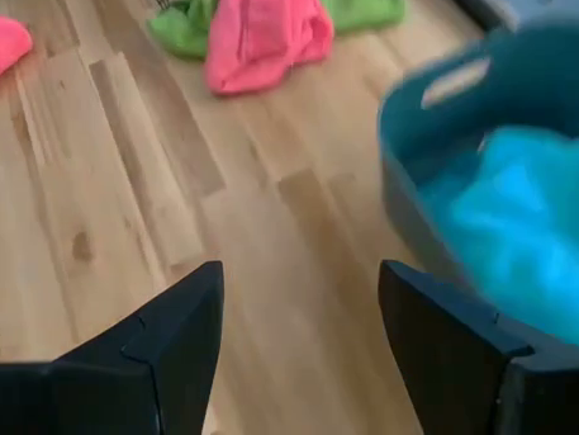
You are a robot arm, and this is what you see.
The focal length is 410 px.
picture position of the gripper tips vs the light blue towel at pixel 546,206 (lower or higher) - lower
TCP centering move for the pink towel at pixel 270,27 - left: 1.0 cm, then up: 8.0 cm
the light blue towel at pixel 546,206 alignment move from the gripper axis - right: 18.0 cm, then down: 4.2 cm
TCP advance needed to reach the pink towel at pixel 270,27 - 36.2 cm
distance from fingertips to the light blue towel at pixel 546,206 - 25.0 cm
